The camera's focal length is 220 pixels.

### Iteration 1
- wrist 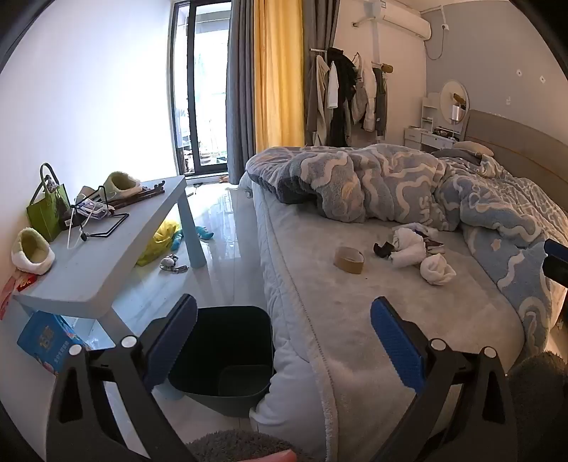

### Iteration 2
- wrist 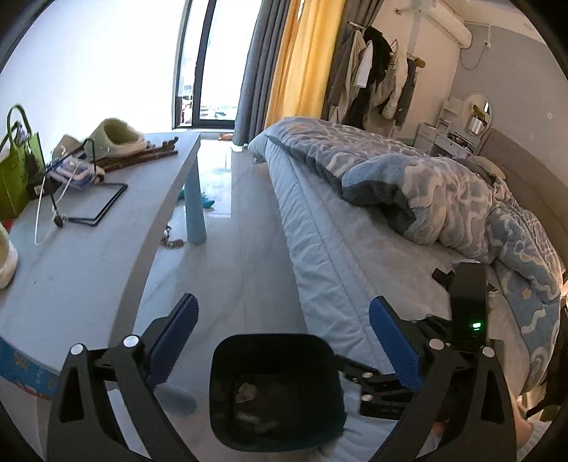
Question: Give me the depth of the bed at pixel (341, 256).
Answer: 396 millimeters

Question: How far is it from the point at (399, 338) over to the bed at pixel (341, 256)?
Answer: 329 millimeters

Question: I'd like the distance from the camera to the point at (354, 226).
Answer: 411 millimeters

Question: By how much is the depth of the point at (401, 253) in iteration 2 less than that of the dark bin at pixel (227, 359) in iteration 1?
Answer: 222 millimeters

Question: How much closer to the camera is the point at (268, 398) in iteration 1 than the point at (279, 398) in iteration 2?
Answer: 202 millimeters

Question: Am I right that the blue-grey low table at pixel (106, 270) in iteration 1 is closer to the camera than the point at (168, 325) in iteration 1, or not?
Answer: No

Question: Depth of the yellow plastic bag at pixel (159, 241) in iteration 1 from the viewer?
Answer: 1101 millimeters

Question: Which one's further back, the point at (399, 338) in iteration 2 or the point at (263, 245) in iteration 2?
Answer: The point at (263, 245) in iteration 2

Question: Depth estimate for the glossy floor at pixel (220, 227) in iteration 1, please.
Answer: 1395 millimeters

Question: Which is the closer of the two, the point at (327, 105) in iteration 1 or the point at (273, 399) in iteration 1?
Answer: The point at (273, 399) in iteration 1

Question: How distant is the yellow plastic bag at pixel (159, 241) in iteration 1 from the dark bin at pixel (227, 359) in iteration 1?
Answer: 817 millimeters

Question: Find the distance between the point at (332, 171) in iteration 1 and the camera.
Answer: 441 millimeters

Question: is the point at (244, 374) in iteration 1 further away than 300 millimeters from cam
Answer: Yes

